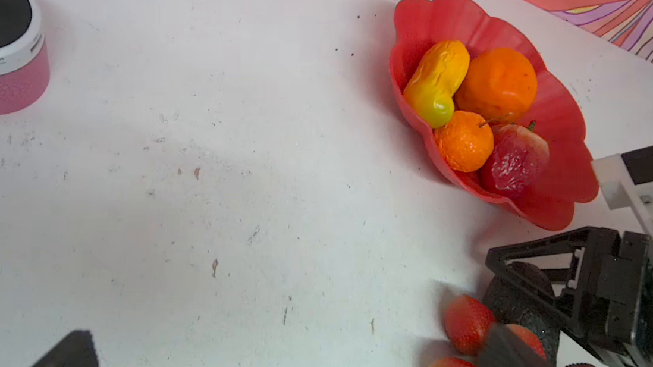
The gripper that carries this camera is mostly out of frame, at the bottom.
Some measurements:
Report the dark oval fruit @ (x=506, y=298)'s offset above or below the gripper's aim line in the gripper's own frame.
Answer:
down: 16.0 cm
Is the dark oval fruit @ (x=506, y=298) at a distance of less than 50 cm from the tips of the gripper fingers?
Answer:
yes
